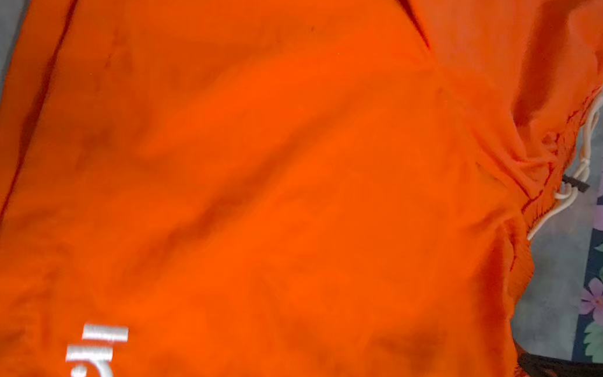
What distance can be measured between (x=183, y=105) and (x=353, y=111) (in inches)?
5.03

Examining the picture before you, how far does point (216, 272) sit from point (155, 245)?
41 mm

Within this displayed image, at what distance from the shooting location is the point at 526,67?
0.47 m

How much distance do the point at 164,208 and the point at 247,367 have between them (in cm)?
10.9

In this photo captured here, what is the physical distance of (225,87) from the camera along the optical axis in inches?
8.31

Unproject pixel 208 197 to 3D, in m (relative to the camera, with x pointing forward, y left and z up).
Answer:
(0.207, 0.051, -0.005)

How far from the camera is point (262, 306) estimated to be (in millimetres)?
238

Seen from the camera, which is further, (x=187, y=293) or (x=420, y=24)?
(x=420, y=24)

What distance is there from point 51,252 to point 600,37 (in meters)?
0.59

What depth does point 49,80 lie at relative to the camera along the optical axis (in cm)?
15.0

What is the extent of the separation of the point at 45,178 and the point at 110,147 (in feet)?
0.11

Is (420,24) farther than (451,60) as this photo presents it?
No

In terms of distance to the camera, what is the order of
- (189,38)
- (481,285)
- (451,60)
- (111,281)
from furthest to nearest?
(481,285)
(451,60)
(189,38)
(111,281)

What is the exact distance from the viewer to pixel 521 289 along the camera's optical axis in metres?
0.48

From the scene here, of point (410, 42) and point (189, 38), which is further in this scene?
point (410, 42)

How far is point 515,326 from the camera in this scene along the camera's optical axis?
1.707 feet

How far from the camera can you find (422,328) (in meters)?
0.37

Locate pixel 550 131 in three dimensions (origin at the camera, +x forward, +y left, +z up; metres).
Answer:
(0.486, -0.246, 0.054)

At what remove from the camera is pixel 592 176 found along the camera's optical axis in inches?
26.12

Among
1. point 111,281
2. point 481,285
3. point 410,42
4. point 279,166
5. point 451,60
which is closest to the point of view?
point 111,281

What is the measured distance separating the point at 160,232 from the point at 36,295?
0.06 metres

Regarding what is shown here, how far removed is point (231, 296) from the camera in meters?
0.22

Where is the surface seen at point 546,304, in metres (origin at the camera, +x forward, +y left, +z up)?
(0.585, -0.297, -0.139)
